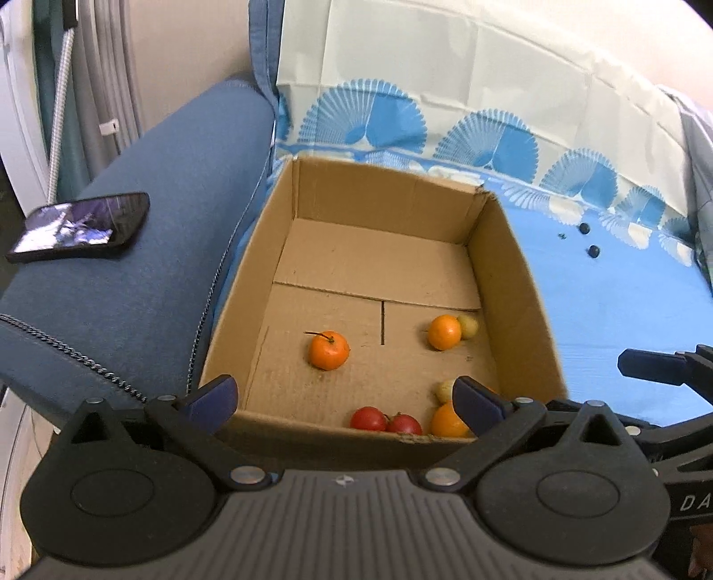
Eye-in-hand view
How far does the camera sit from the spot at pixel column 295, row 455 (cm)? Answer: 22.1 centimeters.
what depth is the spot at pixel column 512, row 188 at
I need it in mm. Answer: 668 millimeters.
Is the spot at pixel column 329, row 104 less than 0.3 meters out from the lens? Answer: Nope.
